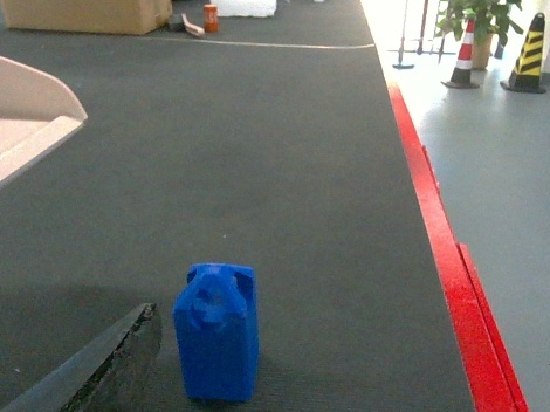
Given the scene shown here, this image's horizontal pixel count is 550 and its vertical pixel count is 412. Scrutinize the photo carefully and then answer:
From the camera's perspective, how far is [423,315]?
0.396 m

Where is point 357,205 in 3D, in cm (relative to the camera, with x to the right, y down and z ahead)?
(10.2, -0.1, 56.9)

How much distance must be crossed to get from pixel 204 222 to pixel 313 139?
0.971 ft

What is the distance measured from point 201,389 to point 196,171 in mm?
380

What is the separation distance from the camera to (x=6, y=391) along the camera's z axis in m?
0.342

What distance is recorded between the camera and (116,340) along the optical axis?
8.6 centimetres

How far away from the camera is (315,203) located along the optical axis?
57.2 centimetres

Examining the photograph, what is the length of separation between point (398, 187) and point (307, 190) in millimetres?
121

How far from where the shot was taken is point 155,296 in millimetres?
426

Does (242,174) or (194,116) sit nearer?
(242,174)

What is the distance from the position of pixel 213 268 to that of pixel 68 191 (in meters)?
0.378

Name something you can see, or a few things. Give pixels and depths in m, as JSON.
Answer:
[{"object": "small blue plastic block", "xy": [215, 332], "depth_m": 0.295}]

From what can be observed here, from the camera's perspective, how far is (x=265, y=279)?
0.443m

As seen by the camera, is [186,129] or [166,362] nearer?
[166,362]

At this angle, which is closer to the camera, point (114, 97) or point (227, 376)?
point (227, 376)

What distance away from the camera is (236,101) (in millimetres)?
932

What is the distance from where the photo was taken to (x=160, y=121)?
0.831 meters

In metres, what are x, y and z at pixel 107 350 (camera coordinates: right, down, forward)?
(-0.029, 0.025, 0.083)
